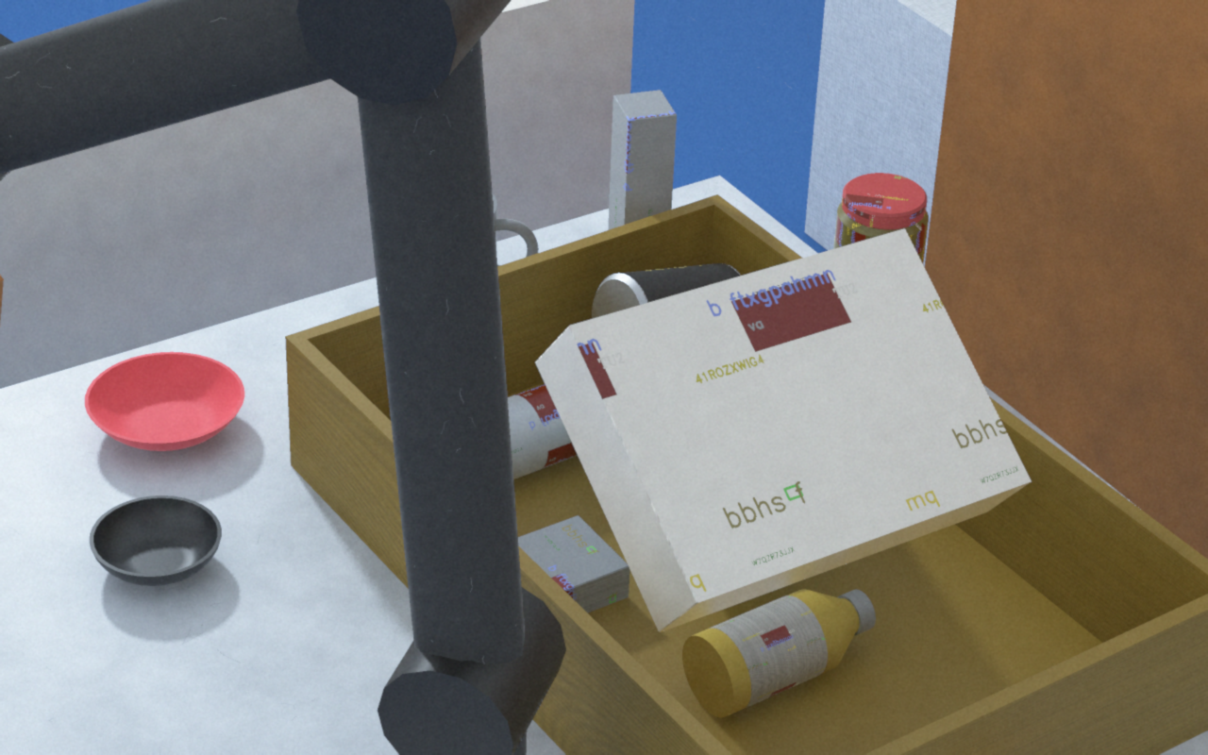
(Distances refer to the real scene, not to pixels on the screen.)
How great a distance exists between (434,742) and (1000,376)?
114.8 centimetres

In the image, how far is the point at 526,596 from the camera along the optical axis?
5.395 feet

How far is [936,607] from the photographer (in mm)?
1940

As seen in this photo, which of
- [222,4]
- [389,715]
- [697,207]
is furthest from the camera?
[697,207]

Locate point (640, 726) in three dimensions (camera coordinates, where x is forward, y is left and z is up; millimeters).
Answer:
(1698, -23, -222)

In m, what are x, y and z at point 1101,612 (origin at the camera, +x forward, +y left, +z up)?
(1.904, -0.355, -0.168)

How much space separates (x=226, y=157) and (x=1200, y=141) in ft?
2.77

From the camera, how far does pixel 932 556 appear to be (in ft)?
6.53

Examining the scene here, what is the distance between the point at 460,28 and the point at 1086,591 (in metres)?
0.78

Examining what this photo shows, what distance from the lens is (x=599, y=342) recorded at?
1.77 meters

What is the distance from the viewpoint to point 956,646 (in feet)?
6.25

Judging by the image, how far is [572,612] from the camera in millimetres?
1740

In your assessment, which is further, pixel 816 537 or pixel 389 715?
pixel 816 537

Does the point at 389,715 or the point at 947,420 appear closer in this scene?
the point at 389,715

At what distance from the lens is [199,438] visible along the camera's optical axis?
2041 mm

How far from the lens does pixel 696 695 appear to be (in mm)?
1846

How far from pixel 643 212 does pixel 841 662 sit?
46.8cm
